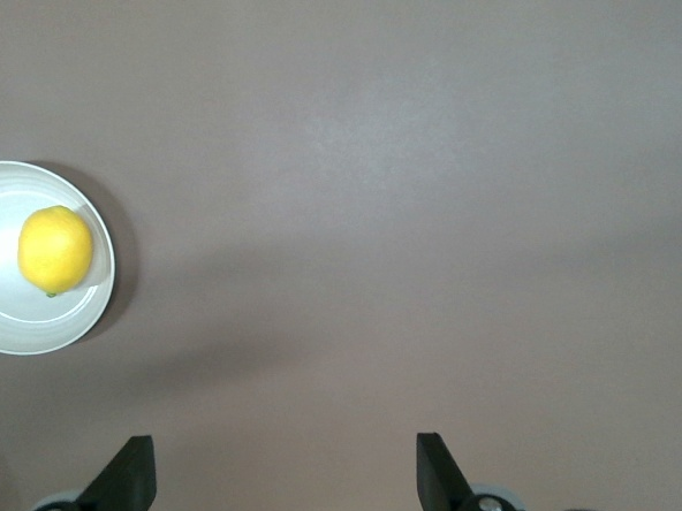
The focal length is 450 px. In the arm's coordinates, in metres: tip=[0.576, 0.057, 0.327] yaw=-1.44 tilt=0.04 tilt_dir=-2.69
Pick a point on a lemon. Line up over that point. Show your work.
Lemon: at (55, 244)
Going straight down, the gripper lands at: (299, 286)
Offset right in the picture ≈ -0.225 m
Offset up in the picture ≈ 0.056 m
Picture right, in the arm's axes = (cos(yaw), sin(yaw)) = (cos(-1.44), sin(-1.44)) = (0.130, -0.991)
Picture up, in the arm's axes = (-sin(yaw), cos(yaw)) = (0.991, 0.130)
Move = offset right × picture right + offset up × picture up = -0.225 × (0.130, -0.991) + 0.056 × (0.991, 0.130) = (0.026, 0.230) m
New position = tip + move = (0.576, 0.057) + (0.026, 0.230) = (0.602, 0.287) m
Distance to move = √(0.026² + 0.230²) = 0.231 m
Lined up to begin with (within 0.02 m)? 0.231 ≥ 0.02, so no
